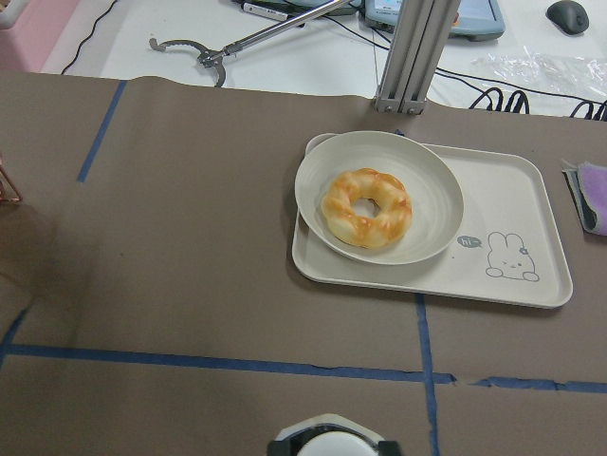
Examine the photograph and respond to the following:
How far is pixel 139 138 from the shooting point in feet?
1.874

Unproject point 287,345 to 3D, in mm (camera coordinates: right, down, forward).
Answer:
(-16, 112, 430)

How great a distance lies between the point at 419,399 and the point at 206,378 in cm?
19.9

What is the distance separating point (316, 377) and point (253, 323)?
0.265ft

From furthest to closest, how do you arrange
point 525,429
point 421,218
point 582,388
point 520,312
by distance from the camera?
point 421,218 → point 520,312 → point 582,388 → point 525,429

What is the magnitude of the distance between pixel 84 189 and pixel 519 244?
0.515 m

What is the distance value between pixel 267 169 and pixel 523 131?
37.5 cm

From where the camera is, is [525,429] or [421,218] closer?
[525,429]

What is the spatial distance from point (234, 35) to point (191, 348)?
0.701 metres

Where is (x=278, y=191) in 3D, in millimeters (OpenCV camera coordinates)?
(-31, -48, 537)

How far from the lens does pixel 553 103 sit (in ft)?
2.769

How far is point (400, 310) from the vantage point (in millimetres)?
460

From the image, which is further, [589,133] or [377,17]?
[377,17]

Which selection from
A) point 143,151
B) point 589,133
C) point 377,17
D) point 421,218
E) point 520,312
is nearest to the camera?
point 520,312

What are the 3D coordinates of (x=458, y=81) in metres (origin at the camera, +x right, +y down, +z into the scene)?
(0.304, -0.293, 0.867)

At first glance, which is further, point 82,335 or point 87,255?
point 87,255

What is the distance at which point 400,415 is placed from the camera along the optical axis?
40.1 cm

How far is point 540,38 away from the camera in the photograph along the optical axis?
3.205 feet

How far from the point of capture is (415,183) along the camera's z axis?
1.812ft

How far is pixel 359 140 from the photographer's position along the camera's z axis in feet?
1.858

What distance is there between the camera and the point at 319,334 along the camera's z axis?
0.438 metres

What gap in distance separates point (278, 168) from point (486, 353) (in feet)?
1.040

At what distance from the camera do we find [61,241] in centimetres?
47.6
